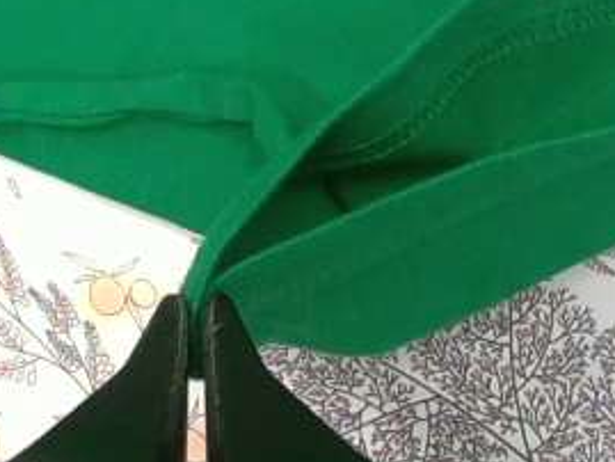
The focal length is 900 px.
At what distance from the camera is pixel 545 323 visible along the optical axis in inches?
8.94

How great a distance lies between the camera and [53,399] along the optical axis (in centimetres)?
25.5

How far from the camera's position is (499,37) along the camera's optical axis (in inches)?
8.61

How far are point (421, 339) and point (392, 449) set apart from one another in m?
0.029

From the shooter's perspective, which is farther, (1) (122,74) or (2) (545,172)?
(1) (122,74)

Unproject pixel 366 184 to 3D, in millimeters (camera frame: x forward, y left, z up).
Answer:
(227, -14, 12)

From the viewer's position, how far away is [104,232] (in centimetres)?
25.0

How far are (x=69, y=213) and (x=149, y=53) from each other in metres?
0.051

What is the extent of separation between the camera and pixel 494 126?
222mm

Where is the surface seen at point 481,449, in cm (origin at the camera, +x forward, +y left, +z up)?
(23.1, -4.3, -5.4)

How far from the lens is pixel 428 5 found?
8.94 inches

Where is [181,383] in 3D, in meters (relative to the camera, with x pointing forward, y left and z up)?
(0.106, 0.015, -0.018)

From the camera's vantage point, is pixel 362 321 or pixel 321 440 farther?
pixel 362 321

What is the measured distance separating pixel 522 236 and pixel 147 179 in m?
0.100

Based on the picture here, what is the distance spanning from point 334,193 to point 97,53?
7.9 cm

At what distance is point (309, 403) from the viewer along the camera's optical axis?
24.0cm

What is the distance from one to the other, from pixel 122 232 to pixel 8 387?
0.059m

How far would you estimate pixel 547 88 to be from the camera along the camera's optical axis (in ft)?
0.723

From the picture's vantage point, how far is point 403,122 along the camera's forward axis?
0.729 ft

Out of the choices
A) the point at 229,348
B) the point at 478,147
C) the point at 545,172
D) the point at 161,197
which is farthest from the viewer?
the point at 161,197

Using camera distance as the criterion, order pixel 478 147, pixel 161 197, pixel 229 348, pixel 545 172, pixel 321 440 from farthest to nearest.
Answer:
pixel 161 197 → pixel 478 147 → pixel 545 172 → pixel 229 348 → pixel 321 440

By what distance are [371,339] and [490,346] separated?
0.033 meters

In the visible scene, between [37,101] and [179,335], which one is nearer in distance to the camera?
[179,335]
